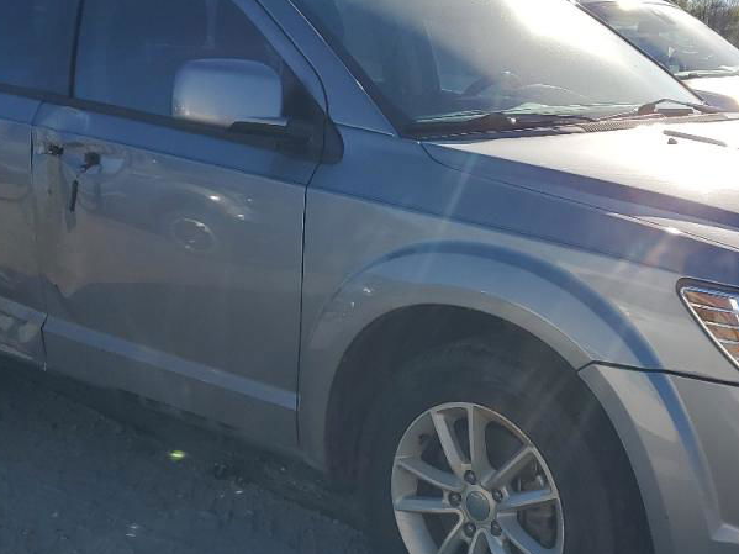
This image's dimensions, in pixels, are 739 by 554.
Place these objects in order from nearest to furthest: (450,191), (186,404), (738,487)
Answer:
(738,487), (450,191), (186,404)

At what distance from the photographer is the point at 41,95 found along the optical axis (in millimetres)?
4179

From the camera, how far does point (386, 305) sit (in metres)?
3.13

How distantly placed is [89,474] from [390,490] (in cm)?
158

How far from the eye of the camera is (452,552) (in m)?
3.20

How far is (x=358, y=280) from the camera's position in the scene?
10.5ft

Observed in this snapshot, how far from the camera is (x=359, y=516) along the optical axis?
4077 millimetres

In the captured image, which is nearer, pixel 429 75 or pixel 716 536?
pixel 716 536

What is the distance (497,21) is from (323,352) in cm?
143

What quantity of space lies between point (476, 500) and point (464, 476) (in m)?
0.07

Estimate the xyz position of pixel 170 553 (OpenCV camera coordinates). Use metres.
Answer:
(-0.61, 0.86, 3.75)

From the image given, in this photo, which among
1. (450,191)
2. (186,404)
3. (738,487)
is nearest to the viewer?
(738,487)

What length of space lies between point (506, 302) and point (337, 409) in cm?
70

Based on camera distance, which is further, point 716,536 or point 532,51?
point 532,51

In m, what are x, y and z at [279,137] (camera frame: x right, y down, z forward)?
(-0.25, -0.39, 3.40)

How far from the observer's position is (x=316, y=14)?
141 inches

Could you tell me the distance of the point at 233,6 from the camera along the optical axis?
3.69 m

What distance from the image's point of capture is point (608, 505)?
2794mm

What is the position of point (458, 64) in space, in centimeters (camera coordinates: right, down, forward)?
(28, -66, 374)

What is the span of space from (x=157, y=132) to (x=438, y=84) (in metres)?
0.89

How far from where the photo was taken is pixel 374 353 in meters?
3.28

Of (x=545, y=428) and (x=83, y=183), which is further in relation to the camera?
(x=83, y=183)

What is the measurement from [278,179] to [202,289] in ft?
1.42
